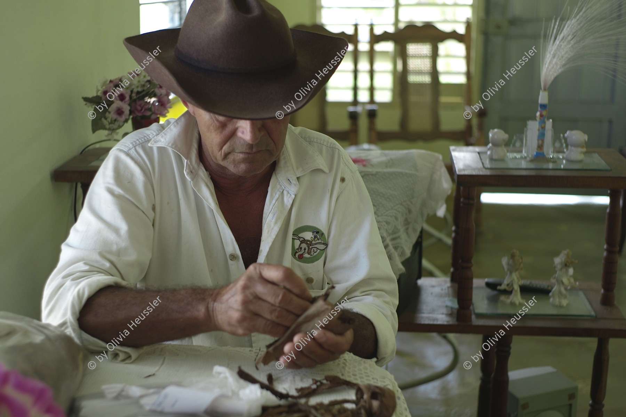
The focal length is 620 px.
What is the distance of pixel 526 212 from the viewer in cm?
480

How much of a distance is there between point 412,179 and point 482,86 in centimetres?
284

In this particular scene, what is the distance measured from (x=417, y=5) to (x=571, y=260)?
10.9 ft

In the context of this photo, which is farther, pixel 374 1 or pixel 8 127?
pixel 374 1

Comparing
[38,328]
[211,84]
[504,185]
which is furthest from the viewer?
[504,185]

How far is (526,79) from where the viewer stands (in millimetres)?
4777

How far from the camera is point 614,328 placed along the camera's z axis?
2.07 m

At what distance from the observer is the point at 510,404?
212 cm

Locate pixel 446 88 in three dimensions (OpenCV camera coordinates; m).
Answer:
(1.09, -0.98, 5.10)

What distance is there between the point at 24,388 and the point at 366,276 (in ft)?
2.61

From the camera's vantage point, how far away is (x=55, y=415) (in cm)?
67

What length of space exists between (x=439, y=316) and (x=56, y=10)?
1600mm

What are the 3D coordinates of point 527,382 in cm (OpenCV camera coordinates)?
(74, 60, 215)

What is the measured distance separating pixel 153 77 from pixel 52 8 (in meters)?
0.87

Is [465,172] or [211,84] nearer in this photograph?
[211,84]

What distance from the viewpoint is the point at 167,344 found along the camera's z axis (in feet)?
3.50

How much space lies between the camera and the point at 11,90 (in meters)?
1.62

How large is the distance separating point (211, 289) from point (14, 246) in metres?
0.87

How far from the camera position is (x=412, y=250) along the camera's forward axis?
231 centimetres

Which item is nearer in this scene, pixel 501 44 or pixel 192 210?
pixel 192 210

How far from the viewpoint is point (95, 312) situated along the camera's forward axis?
1.05m

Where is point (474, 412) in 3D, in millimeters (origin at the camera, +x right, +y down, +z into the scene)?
(633, 799, 2441)

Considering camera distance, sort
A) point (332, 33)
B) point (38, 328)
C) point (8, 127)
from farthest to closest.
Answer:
point (332, 33), point (8, 127), point (38, 328)
